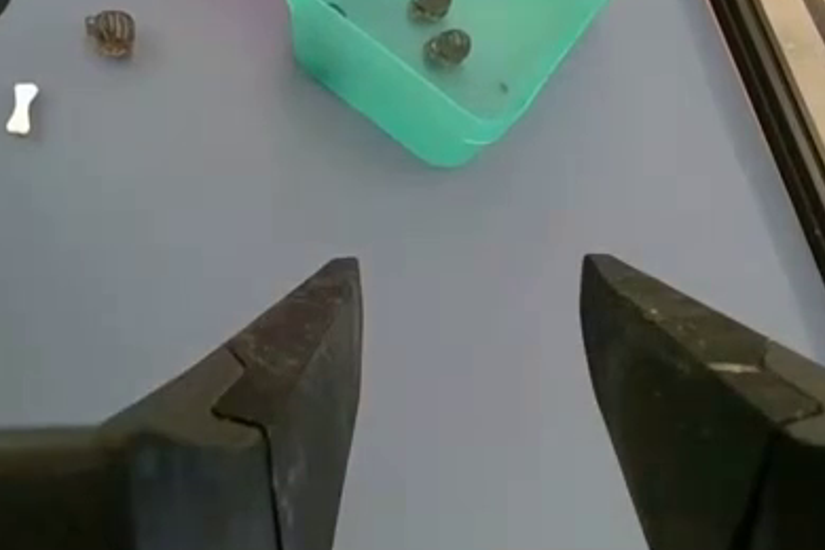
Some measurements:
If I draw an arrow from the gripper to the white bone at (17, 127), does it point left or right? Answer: left
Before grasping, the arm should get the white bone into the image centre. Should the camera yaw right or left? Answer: left
